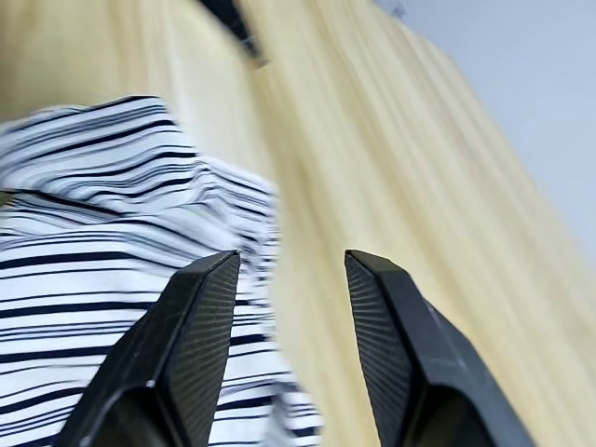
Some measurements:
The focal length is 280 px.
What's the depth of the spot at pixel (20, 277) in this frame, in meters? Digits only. 0.132
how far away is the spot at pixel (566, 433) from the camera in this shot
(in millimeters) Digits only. 306
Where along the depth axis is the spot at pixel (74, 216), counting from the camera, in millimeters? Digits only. 157
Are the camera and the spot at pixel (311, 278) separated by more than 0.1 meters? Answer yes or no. Yes
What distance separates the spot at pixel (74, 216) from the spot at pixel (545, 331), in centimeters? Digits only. 53.9
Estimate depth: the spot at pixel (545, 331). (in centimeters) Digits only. 38.8
